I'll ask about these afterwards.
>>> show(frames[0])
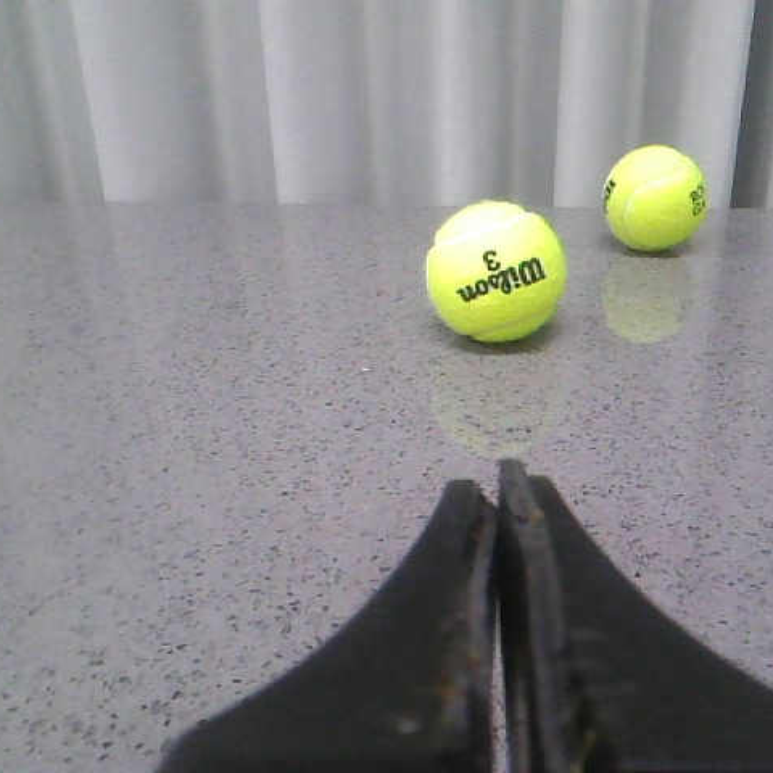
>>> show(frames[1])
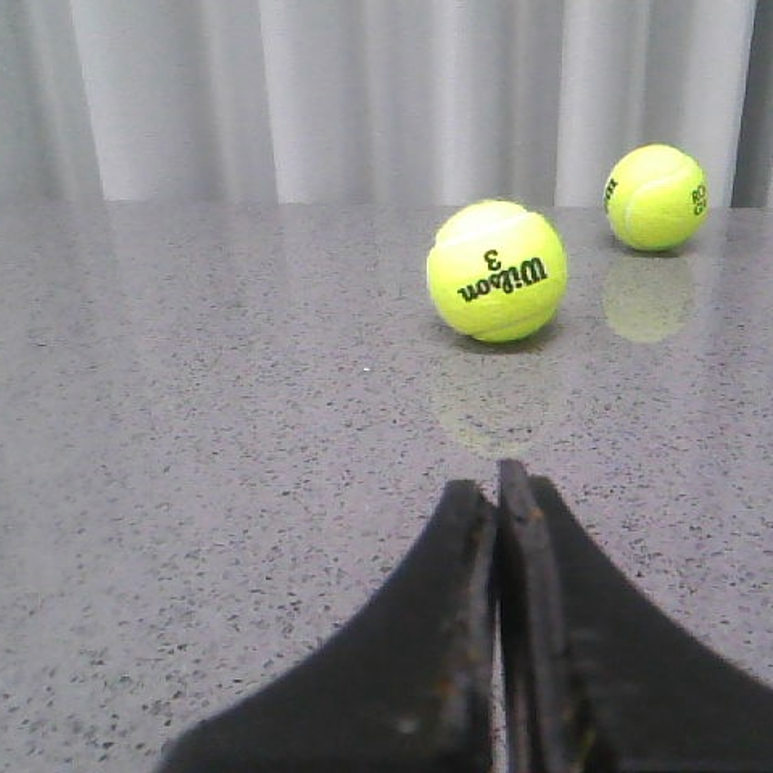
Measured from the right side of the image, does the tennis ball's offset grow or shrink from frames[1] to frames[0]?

grow

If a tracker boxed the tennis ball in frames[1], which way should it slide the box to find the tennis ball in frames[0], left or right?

left

